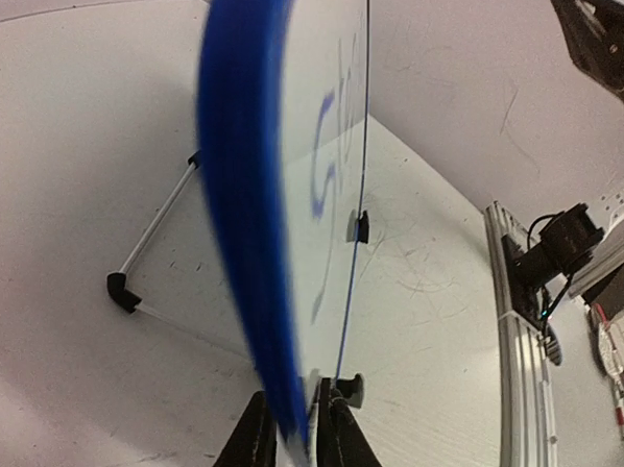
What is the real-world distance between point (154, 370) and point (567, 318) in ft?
2.393

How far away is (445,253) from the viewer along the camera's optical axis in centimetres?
43.4

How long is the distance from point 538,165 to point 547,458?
0.511 m

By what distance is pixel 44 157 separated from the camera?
20.4 cm

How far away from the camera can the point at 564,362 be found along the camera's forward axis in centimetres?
45.0

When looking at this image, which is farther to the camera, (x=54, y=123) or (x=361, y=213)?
(x=361, y=213)

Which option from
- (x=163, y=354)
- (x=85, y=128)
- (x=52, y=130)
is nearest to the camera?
(x=163, y=354)

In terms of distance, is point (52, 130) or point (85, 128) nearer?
point (52, 130)

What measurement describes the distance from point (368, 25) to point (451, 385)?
569 mm

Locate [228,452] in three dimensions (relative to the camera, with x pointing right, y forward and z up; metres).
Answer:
(-0.017, 0.063, -0.046)

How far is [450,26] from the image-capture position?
503 millimetres

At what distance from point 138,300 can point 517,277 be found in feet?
1.696

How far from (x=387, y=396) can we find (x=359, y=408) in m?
0.032

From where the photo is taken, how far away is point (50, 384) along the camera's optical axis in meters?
0.133

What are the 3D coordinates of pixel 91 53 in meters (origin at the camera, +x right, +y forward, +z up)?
(-0.239, 0.300, 0.195)

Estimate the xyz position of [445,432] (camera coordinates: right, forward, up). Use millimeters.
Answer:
(112, 253, -167)

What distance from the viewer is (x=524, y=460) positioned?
0.857 feet

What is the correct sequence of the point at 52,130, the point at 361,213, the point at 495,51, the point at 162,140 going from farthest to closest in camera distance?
the point at 495,51, the point at 361,213, the point at 162,140, the point at 52,130

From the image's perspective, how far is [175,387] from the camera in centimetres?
17.3

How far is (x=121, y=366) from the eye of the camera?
163mm

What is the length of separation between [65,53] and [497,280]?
24.86 inches

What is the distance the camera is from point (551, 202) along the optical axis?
60.5 centimetres
